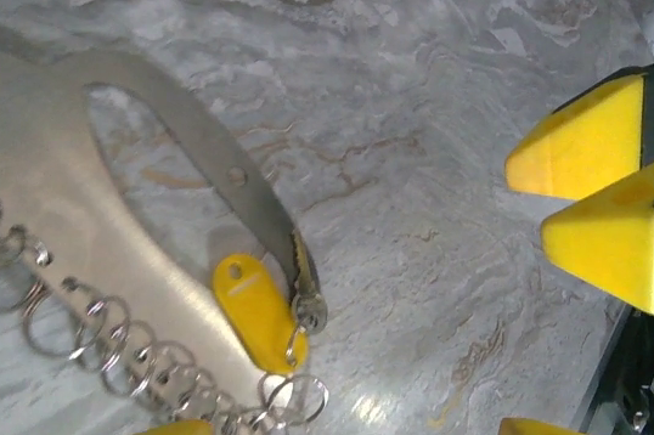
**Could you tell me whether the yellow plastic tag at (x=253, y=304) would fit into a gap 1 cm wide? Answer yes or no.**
No.

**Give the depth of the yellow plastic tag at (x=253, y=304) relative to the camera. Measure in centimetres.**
~17.4 cm.

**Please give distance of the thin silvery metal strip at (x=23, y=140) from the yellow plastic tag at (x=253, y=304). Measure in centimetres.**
~8.8 cm.

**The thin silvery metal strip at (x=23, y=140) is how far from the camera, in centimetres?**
~14.4 cm.

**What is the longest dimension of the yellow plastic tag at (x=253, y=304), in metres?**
~0.048 m.

